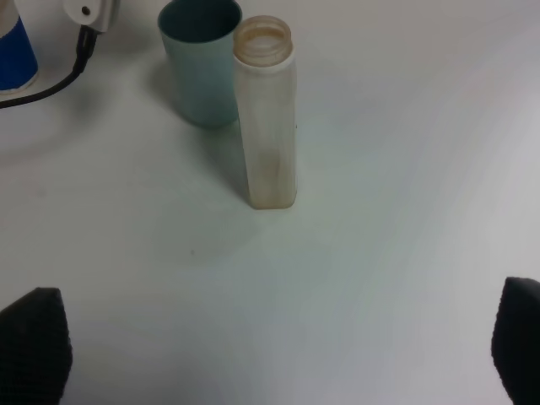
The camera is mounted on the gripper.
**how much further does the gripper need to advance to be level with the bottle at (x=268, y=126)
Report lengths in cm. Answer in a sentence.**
The forward offset of the bottle at (x=268, y=126) from the gripper's fingertips along the gripper's pointing direction is 23 centimeters.

